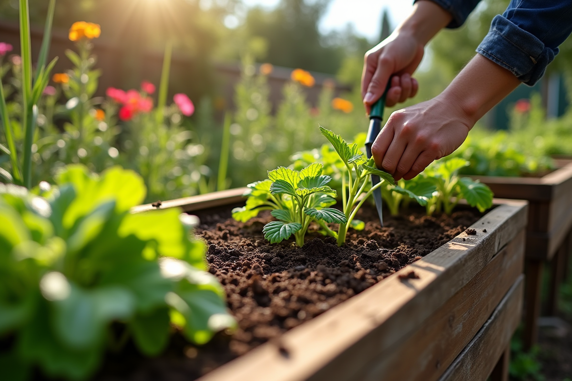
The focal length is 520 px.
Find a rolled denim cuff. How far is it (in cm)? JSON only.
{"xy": [516, 50], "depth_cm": 62.0}
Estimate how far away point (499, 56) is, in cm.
61.8
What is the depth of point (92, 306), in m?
0.340
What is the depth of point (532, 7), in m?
0.633
